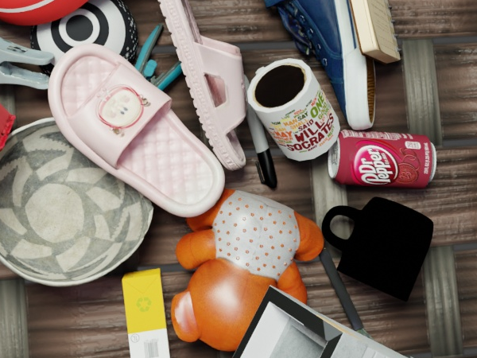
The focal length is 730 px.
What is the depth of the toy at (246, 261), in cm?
80.5
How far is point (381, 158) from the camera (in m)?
0.810
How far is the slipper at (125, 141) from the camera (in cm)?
76.4
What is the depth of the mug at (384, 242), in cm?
82.4
